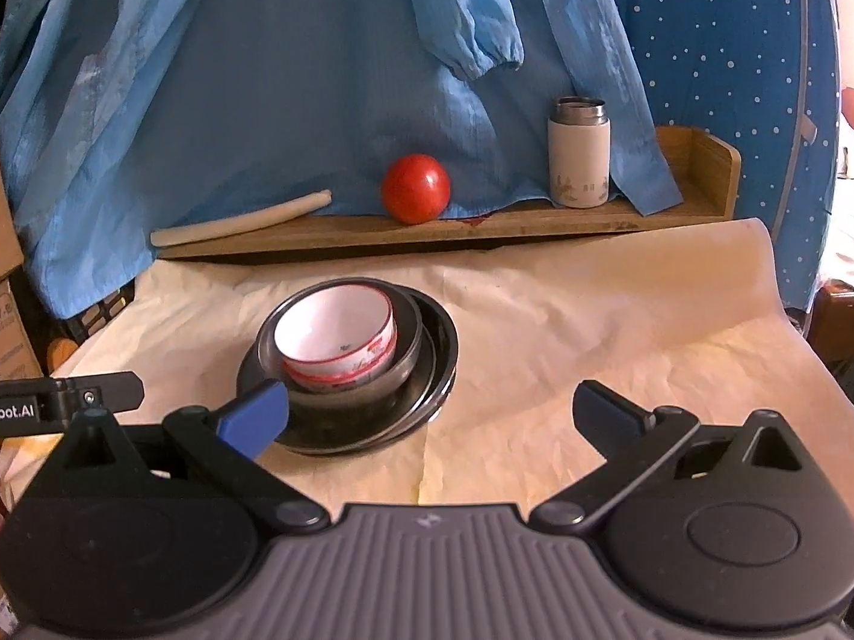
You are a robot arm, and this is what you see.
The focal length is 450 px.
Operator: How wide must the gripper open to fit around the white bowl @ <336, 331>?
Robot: 80 millimeters.
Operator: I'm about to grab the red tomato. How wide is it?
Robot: 66 millimeters.
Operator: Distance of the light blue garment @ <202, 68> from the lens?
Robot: 404 millimeters.
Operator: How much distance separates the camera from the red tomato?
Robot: 414 millimeters.
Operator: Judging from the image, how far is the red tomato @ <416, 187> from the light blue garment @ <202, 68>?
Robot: 276 millimeters.
